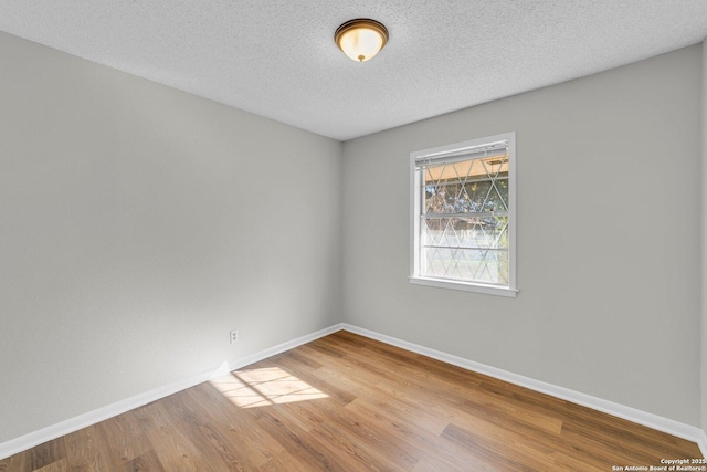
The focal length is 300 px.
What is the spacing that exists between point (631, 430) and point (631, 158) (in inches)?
72.3

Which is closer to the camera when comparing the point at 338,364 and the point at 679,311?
the point at 679,311

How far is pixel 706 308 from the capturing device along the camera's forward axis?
71.7 inches

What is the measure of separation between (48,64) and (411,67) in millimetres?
2389

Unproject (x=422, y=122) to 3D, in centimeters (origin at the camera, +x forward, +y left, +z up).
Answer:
(325, -74, 122)

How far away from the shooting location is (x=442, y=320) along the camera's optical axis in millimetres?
3111

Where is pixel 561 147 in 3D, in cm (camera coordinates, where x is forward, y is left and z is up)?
(240, -165, 70)

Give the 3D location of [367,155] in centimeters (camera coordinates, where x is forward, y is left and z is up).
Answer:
(378, -17, 100)

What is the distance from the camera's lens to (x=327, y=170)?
3865 mm

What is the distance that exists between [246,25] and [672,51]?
8.86 ft

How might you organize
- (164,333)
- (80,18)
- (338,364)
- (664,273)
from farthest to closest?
1. (338,364)
2. (164,333)
3. (664,273)
4. (80,18)

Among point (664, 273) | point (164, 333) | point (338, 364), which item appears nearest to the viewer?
point (664, 273)

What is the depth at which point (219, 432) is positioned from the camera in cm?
202

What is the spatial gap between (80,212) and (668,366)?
13.4 feet

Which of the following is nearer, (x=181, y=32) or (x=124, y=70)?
(x=181, y=32)

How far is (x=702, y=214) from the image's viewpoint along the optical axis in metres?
1.90

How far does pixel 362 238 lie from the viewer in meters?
3.83

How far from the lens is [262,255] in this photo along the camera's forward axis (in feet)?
10.3

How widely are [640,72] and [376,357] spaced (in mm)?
3154

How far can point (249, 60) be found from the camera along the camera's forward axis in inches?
82.6

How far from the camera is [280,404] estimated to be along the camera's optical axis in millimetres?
2359

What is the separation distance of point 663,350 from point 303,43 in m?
3.10
